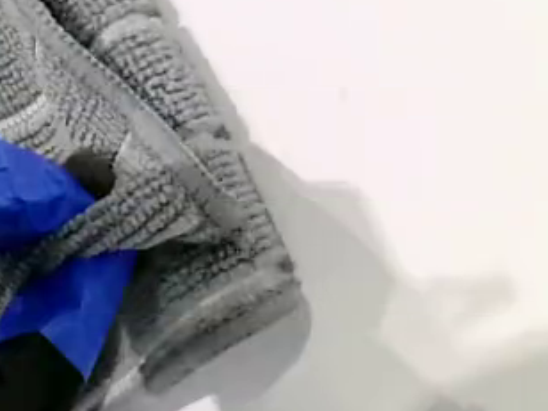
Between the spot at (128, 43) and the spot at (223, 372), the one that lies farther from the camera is the spot at (223, 372).
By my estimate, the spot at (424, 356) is 154 millimeters from the camera.
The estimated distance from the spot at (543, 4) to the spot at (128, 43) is 72 millimeters.
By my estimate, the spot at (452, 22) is 134 millimeters from the camera.
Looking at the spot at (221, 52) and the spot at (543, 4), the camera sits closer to the spot at (543, 4).
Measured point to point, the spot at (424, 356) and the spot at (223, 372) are 45 millimeters apart.
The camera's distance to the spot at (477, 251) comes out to 143 millimeters.
